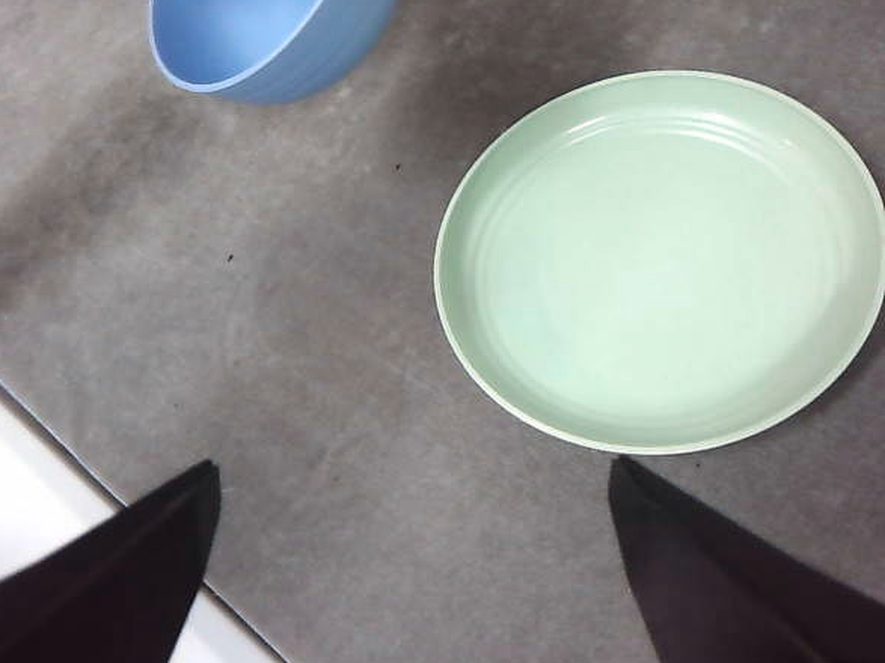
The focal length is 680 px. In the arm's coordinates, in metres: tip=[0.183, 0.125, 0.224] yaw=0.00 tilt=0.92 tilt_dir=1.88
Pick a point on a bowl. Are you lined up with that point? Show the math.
Bowl: pixel (273, 26)
Spot straight below the gripper: (589, 600)
Offset right in the image ≈ -0.143 m
Offset up in the image ≈ 0.327 m
Image right, in the arm's axes = (cos(yaw), sin(yaw)) = (cos(0.00), sin(0.00)) = (1.000, 0.000)
Image up, in the arm's axes = (-sin(yaw), cos(yaw)) = (0.000, 1.000)
Move = offset right × image right + offset up × image up = -0.143 × (1.000, 0.000) + 0.327 × (0.000, 1.000) = (-0.143, 0.327) m
Goal = tip + move = (0.183, 0.125) + (-0.143, 0.327) = (0.040, 0.452) m
Distance to move = √((-0.143)² + 0.327²) = 0.357 m
Lined up (within 0.02 m)? 0.357 ≥ 0.02, so no
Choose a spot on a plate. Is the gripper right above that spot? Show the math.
Plate: pixel (659, 259)
Spot straight below the gripper: (589, 600)
Offset right in the image ≈ 0.054 m
Offset up in the image ≈ 0.154 m
Image right, in the arm's axes = (cos(yaw), sin(yaw)) = (cos(0.00), sin(0.00)) = (1.000, 0.000)
Image up, in the arm's axes = (-sin(yaw), cos(yaw)) = (0.000, 1.000)
Move = offset right × image right + offset up × image up = 0.054 × (1.000, 0.000) + 0.154 × (0.000, 1.000) = (0.054, 0.154) m
Goal = tip + move = (0.183, 0.125) + (0.054, 0.154) = (0.237, 0.279) m
Distance to move = √(0.054² + 0.154²) = 0.163 m
Lined up (within 0.02 m)? 0.163 ≥ 0.02, so no
